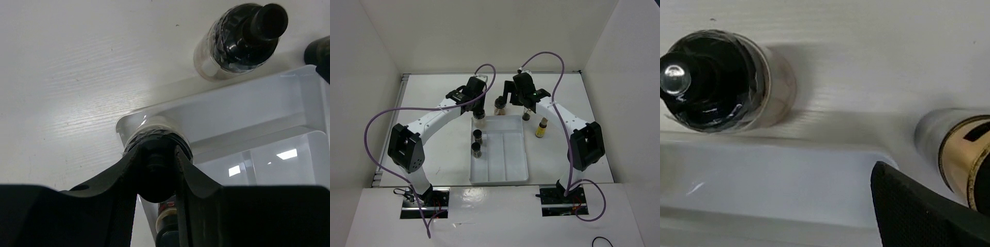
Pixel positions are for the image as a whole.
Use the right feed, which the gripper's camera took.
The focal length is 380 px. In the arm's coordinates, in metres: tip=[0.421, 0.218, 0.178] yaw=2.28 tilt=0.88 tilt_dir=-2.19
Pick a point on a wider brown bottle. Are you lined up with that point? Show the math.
Wider brown bottle: pixel (711, 80)
Spot straight below the gripper: (825, 139)
Error right in the image: about -0.038 m
Error up in the image: about 0.039 m
Image right, in the arm's axes = (cos(yaw), sin(yaw)) = (cos(2.28), sin(2.28)) = (-0.651, 0.759)
Image up, in the arm's axes = (-sin(yaw), cos(yaw)) = (-0.759, -0.651)
Move = error right * image right + error up * image up = -0.038 * (-0.651, 0.759) + 0.039 * (-0.759, -0.651) = (-0.005, -0.054) m
New position = tip + move = (0.421, 0.218) + (-0.005, -0.054) = (0.416, 0.164) m
Length of the move = sqrt((-0.005)^2 + (-0.054)^2) = 0.054 m
Lined up (within 0.02 m)? 0.054 >= 0.02, so no
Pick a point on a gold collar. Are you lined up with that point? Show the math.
Gold collar: pixel (955, 148)
Spot straight below the gripper: (825, 139)
Error right in the image: about 0.073 m
Error up in the image: about 0.008 m (measured parallel to the ground, though from here the point appears below the landing spot)
Image right, in the arm's axes = (cos(yaw), sin(yaw)) = (cos(2.28), sin(2.28)) = (-0.651, 0.759)
Image up, in the arm's axes = (-sin(yaw), cos(yaw)) = (-0.759, -0.651)
Move = error right * image right + error up * image up = 0.073 * (-0.651, 0.759) + 0.008 * (-0.759, -0.651) = (-0.054, 0.050) m
New position = tip + move = (0.421, 0.218) + (-0.054, 0.050) = (0.367, 0.268) m
Length of the move = sqrt((-0.054)^2 + 0.050^2) = 0.074 m
Lined up (within 0.02 m)? 0.074 >= 0.02, so no
